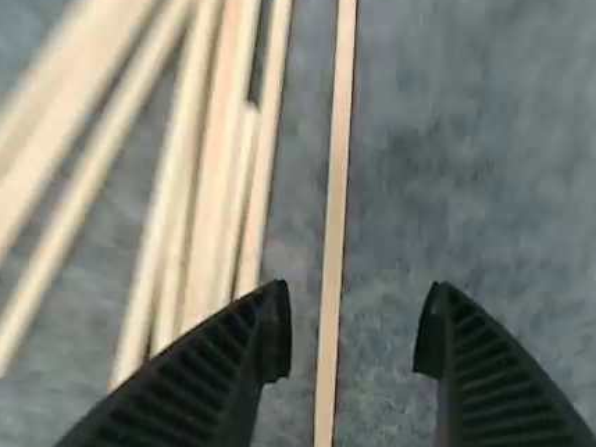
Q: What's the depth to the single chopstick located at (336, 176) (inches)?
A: 7.9 inches
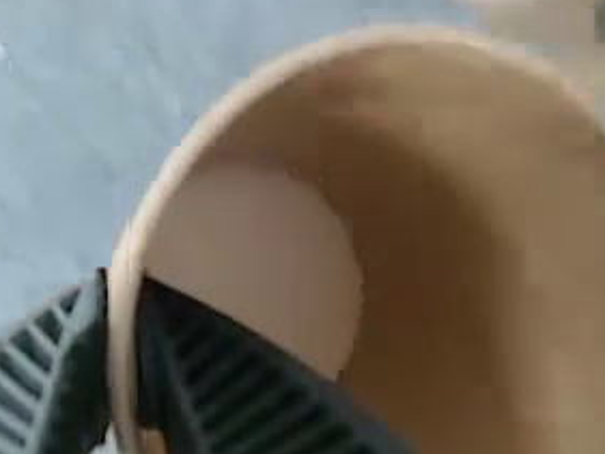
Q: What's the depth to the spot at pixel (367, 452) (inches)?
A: 3.9 inches
